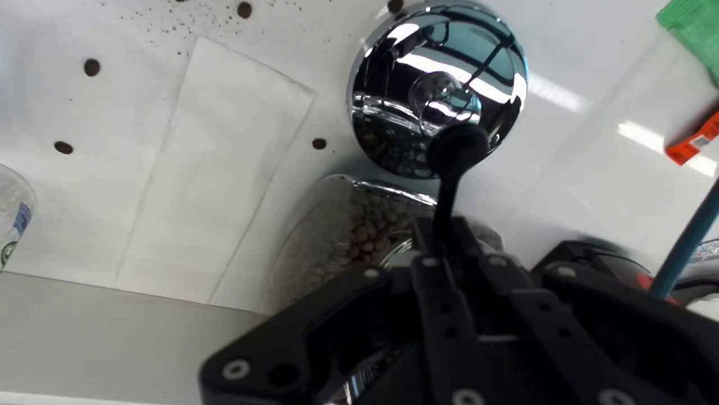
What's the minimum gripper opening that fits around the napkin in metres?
approx. 0.080 metres
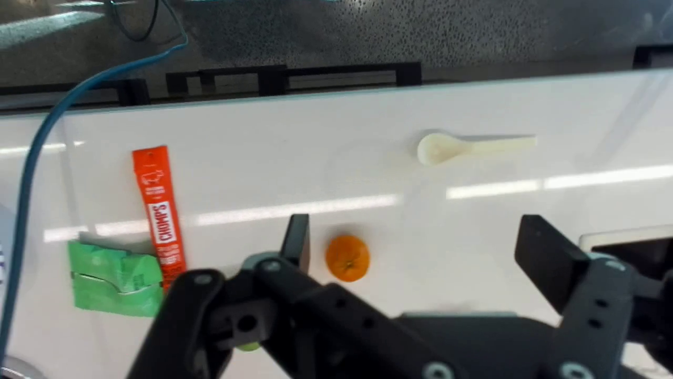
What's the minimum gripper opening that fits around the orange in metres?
approx. 0.053 metres
